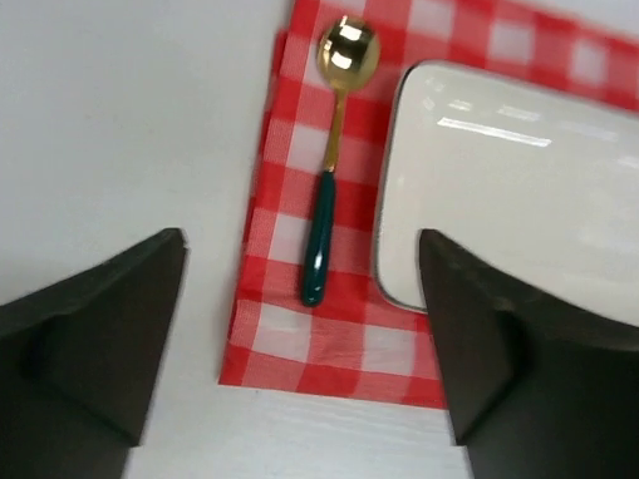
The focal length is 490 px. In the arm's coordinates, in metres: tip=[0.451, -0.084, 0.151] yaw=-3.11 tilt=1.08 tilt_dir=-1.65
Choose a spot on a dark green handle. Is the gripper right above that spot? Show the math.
Dark green handle: at (316, 257)
Spot straight below the gripper: (266, 256)
Gap right in the picture: about 0.029 m
Gap up in the picture: about -0.001 m
Picture right, in the arm's axes = (cos(yaw), sin(yaw)) = (cos(-3.11), sin(-3.11)) = (-1.000, -0.032)
Picture up, in the arm's axes = (-sin(yaw), cos(yaw)) = (0.032, -1.000)
Move = gap right * picture right + gap up * picture up = 0.029 * (-1.000, -0.032) + (-0.001) * (0.032, -1.000) = (-0.029, 0.000) m
New position = tip + move = (0.451, -0.084) + (-0.029, 0.000) = (0.422, -0.084) m
Length of the move = sqrt((-0.029)^2 + 0.000^2) = 0.029 m
Lined up (within 0.02 m)? 0.029 >= 0.02, so no
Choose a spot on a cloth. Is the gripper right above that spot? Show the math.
Cloth: at (355, 347)
Spot straight below the gripper: (266, 256)
Gap right in the picture: about 0.051 m
Gap up in the picture: about -0.054 m
Picture right, in the arm's axes = (cos(yaw), sin(yaw)) = (cos(-3.11), sin(-3.11)) = (-1.000, -0.032)
Picture up, in the arm's axes = (-sin(yaw), cos(yaw)) = (0.032, -1.000)
Move = gap right * picture right + gap up * picture up = 0.051 * (-1.000, -0.032) + (-0.054) * (0.032, -1.000) = (-0.053, 0.052) m
New position = tip + move = (0.451, -0.084) + (-0.053, 0.052) = (0.398, -0.032) m
Length of the move = sqrt((-0.053)^2 + 0.052^2) = 0.074 m
Lined up (within 0.02 m)? 0.074 >= 0.02, so no
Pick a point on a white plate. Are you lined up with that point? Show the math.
White plate: at (593, 201)
Spot straight below the gripper: (266, 256)
Gap right in the picture: about 0.226 m
Gap up in the picture: about 0.038 m
Picture right, in the arm's axes = (cos(yaw), sin(yaw)) = (cos(-3.11), sin(-3.11)) = (-1.000, -0.032)
Picture up, in the arm's axes = (-sin(yaw), cos(yaw)) = (0.032, -1.000)
Move = gap right * picture right + gap up * picture up = 0.226 * (-1.000, -0.032) + 0.038 * (0.032, -1.000) = (-0.225, -0.045) m
New position = tip + move = (0.451, -0.084) + (-0.225, -0.045) = (0.226, -0.129) m
Length of the move = sqrt((-0.225)^2 + (-0.045)^2) = 0.229 m
Lined up (within 0.02 m)? 0.229 >= 0.02, so no
